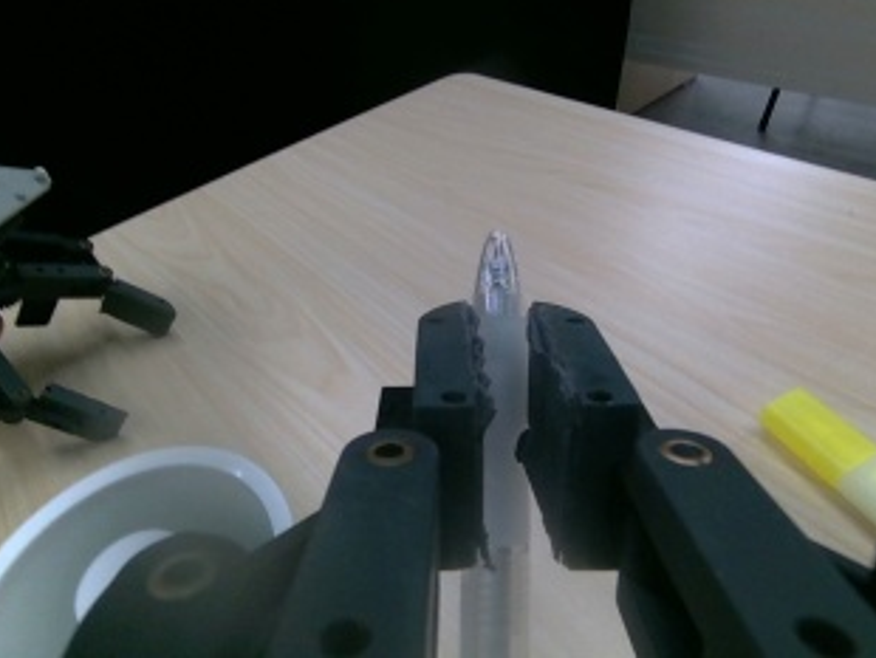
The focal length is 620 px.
### What sign is the yellow cap at [801, 422]'s horizontal offset from centre if leftward counts as positive, positive or negative?
negative

### To remove the yellow cap at [801, 422] from the shot by discarding one half, right or left, which half goes?
right

